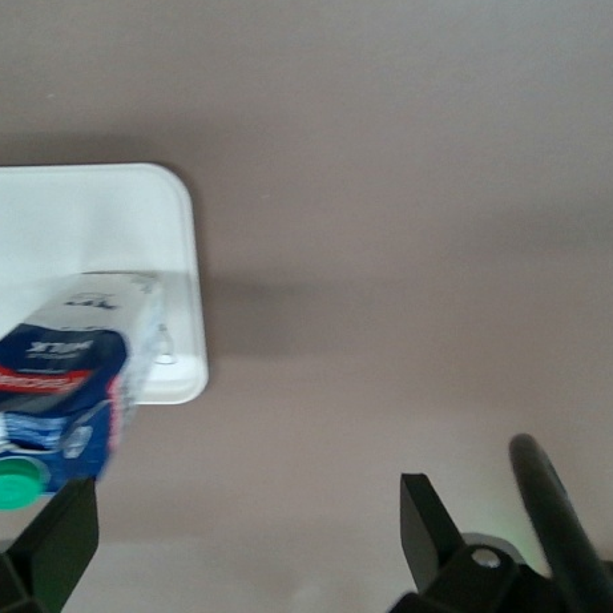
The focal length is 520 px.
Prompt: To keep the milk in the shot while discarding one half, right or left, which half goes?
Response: right

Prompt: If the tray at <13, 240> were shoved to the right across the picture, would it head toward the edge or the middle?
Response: the middle

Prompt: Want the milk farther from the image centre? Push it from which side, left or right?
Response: right

